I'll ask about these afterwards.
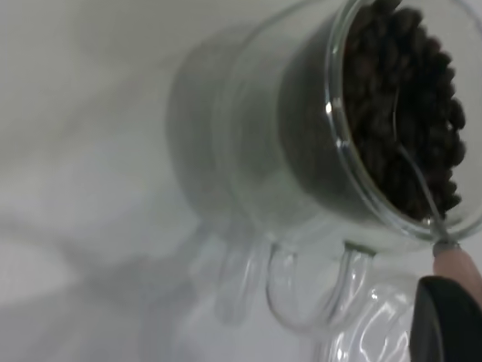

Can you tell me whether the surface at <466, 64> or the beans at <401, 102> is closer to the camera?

beans at <401, 102>

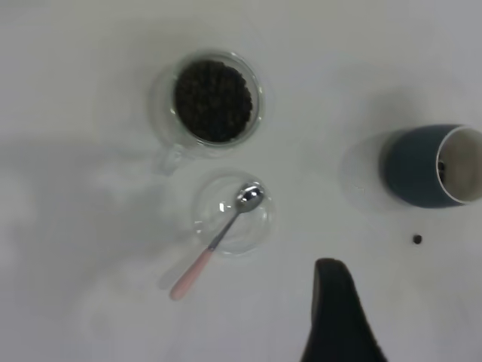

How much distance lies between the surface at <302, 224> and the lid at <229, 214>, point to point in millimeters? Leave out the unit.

86

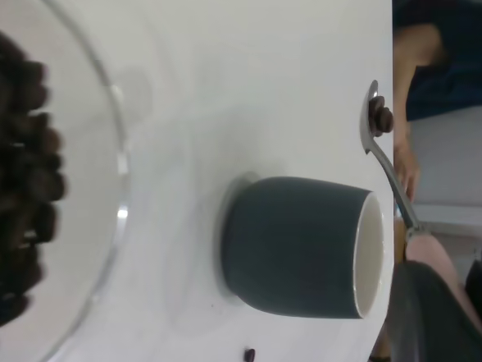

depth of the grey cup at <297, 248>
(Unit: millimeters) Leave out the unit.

298

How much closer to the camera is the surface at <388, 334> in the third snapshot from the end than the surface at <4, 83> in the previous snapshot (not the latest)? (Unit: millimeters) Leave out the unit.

166

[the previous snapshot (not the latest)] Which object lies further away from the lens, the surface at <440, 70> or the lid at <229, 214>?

surface at <440, 70>

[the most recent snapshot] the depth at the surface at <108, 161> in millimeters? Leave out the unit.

236

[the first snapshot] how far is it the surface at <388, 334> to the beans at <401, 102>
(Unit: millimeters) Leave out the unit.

129

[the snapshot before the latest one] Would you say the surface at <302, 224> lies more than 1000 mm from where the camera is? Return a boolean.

false

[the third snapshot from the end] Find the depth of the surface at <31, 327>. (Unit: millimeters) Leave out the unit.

184

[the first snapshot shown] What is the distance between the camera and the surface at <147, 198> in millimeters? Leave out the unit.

211

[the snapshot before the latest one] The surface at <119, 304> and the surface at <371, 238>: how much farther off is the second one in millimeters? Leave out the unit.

81

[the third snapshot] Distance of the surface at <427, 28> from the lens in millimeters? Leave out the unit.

1132

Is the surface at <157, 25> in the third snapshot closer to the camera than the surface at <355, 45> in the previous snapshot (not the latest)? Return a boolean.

true

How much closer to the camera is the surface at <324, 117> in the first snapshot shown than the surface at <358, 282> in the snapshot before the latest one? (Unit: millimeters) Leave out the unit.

375

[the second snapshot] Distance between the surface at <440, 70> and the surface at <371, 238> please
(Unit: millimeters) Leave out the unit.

226

